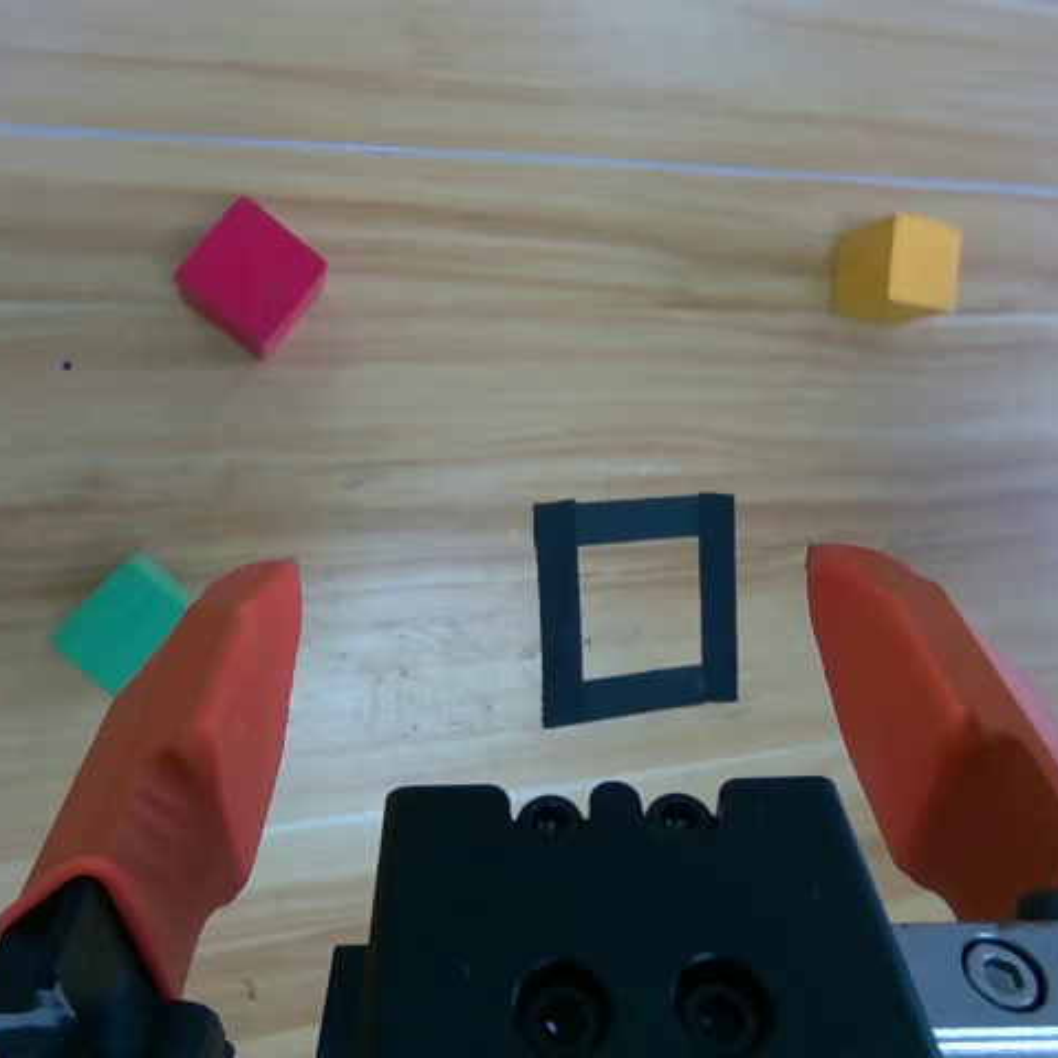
The photo shows the teal-green cube seen at (120, 627), relative to the yellow cube seen at (898, 263), on the left.
direction to move the small matte red cube seen at (252, 276) to reach the yellow cube seen at (898, 263), left or right: right
the on-screen vertical direction for getting the yellow cube seen at (898, 263) to the teal-green cube seen at (120, 627) is down
